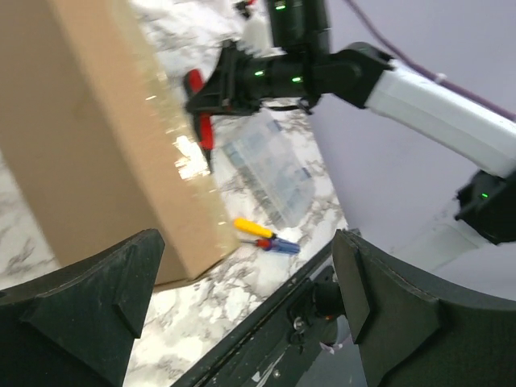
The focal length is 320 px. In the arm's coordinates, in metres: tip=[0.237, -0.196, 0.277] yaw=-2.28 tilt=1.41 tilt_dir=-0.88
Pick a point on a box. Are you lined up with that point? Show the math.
Box: at (102, 155)
Where the gripper would land if lowered vertically: (55, 297)
Offset right in the image ≈ -0.040 m (measured parallel to the ground, though from here the point appears right of the landing spot)
Offset up in the image ≈ 0.075 m
Image right, in the arm's axes = (cos(yaw), sin(yaw)) = (cos(-2.28), sin(-2.28)) = (-0.651, -0.759)
Image up, in the arm's axes = (-sin(yaw), cos(yaw)) = (0.759, -0.651)
Move = offset right × image right + offset up × image up = -0.040 × (-0.651, -0.759) + 0.075 × (0.759, -0.651) = (0.083, -0.018) m
New position = tip + move = (0.237, -0.196) + (0.083, -0.018) = (0.320, -0.214) m
Length of the move = √(0.083² + (-0.018)²) = 0.085 m
Lined up (within 0.02 m)? 0.085 ≥ 0.02, so no
